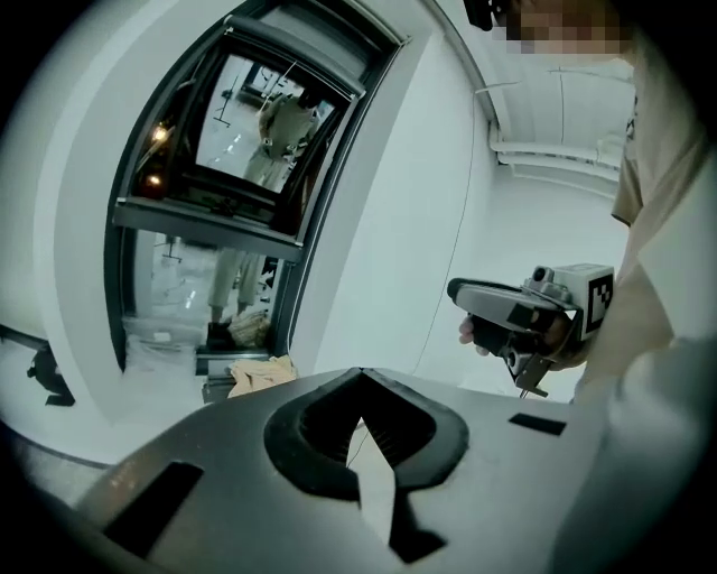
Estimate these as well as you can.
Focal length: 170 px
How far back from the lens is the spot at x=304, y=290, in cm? 72.0 centimeters.
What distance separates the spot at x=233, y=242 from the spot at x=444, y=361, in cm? 162.9 centimeters.
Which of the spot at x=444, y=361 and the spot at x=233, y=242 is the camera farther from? The spot at x=444, y=361.
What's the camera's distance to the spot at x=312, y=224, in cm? 68.0 centimeters.
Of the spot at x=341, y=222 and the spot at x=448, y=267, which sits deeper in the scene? The spot at x=448, y=267.
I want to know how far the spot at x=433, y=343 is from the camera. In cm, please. 124.4 centimeters.
